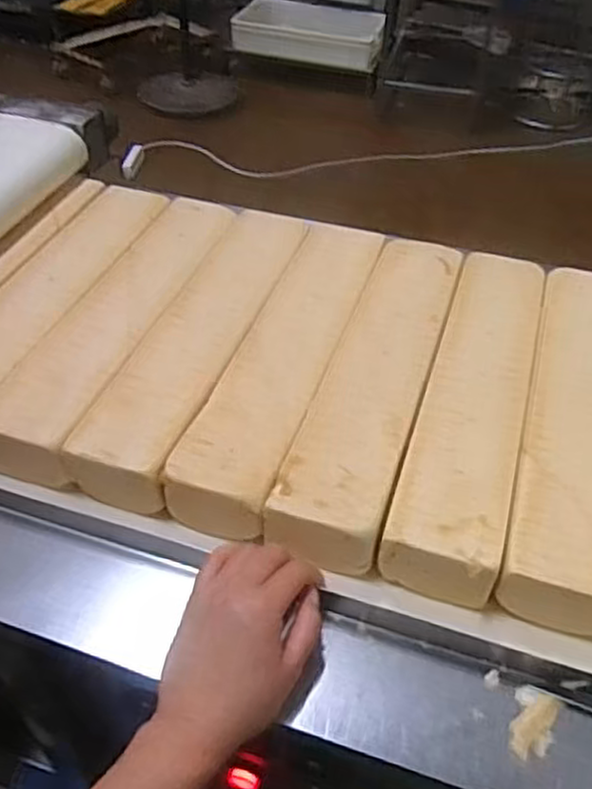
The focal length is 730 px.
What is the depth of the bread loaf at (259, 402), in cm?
63.0
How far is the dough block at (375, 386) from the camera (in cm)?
61.2
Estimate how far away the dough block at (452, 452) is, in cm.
59.8
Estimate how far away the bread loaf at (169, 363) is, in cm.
64.7
